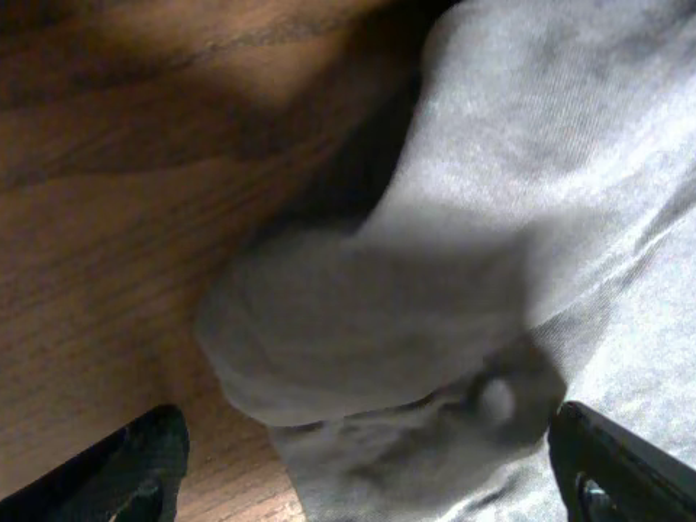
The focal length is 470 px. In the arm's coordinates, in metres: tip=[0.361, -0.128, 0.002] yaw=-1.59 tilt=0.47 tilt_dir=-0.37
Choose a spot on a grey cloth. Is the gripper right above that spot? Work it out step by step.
Grey cloth: pixel (585, 255)
Going straight down, the gripper lands at: (362, 420)
Gap right in the picture ≈ 0.046 m
Gap up in the picture ≈ 0.035 m
Picture right, in the arm's axes = (cos(yaw), sin(yaw)) = (cos(-1.59), sin(-1.59)) = (-0.019, -1.000)
Picture up, in the arm's axes = (-sin(yaw), cos(yaw)) = (1.000, -0.019)
Move = gap right × picture right + gap up × picture up = 0.046 × (-0.019, -1.000) + 0.035 × (1.000, -0.019) = (0.034, -0.047) m
New position = tip + move = (0.361, -0.128) + (0.034, -0.047) = (0.395, -0.175) m
Length of the move = √(0.034² + (-0.047)²) = 0.058 m
Lined up (within 0.02 m)? 0.058 ≥ 0.02, so no
